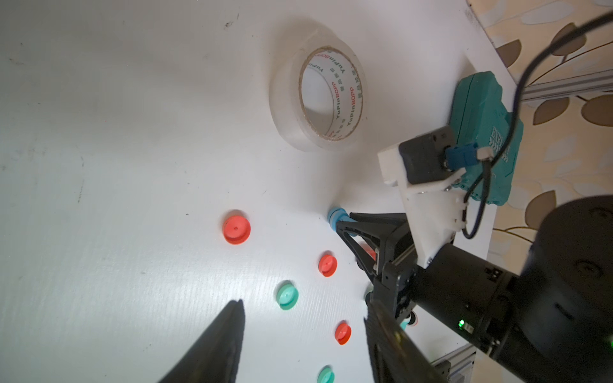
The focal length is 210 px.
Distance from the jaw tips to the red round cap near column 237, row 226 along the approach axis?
around 11.3 centimetres
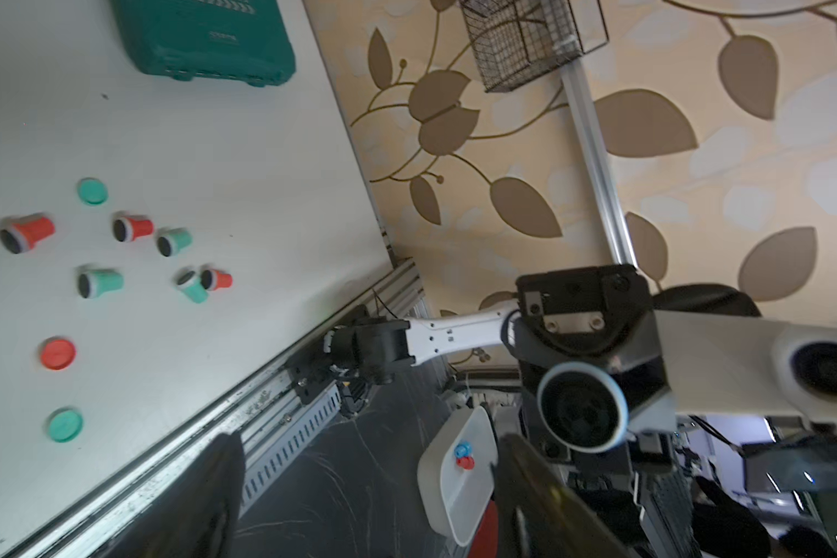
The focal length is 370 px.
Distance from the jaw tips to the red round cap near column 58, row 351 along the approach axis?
around 20.8 centimetres
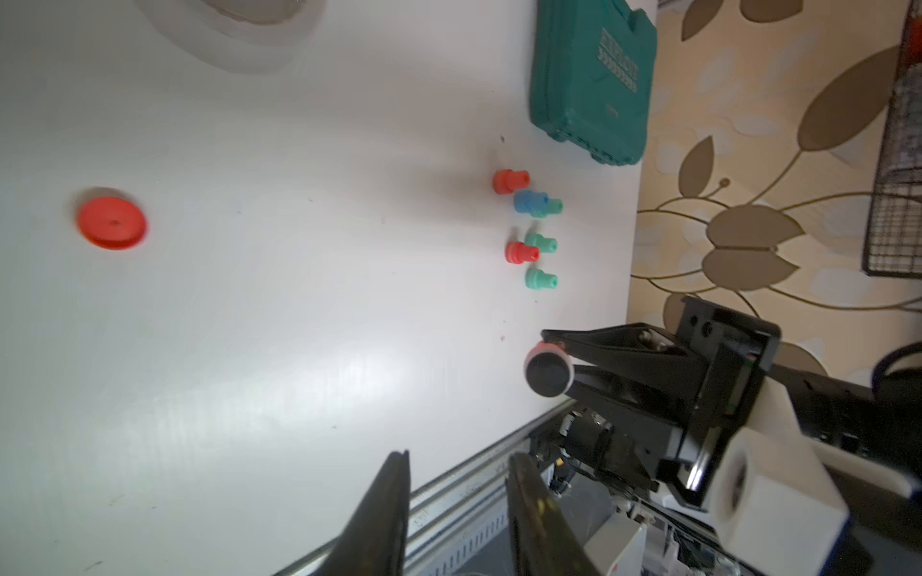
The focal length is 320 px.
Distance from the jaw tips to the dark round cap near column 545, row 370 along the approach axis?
around 8.0 centimetres
